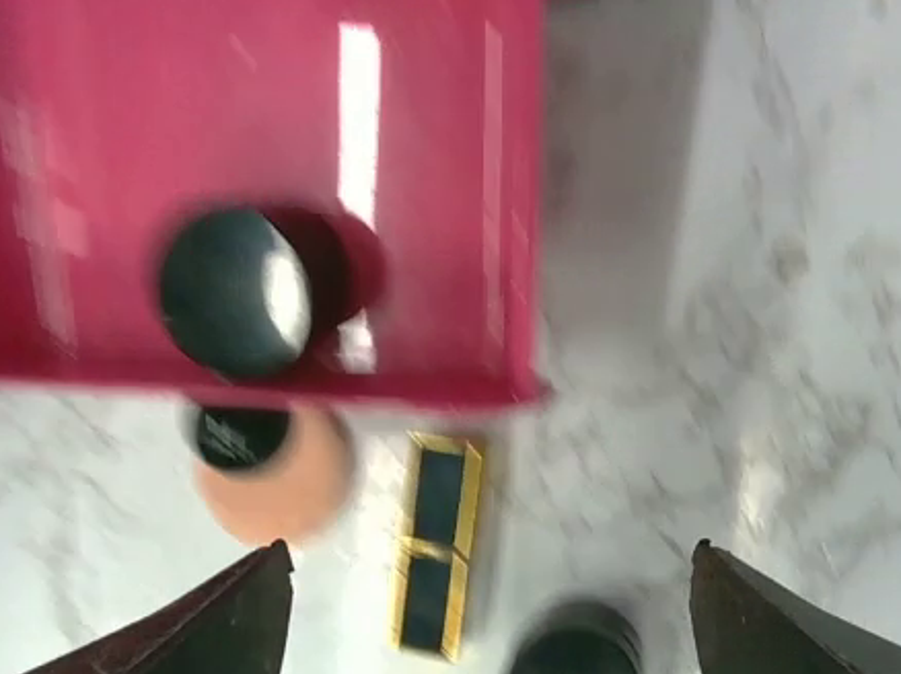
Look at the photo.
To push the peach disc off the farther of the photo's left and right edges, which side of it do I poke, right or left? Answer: left
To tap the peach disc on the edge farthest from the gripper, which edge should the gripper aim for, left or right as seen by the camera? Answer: left
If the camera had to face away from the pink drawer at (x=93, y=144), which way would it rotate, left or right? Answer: right
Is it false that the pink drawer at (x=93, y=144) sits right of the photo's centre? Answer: yes
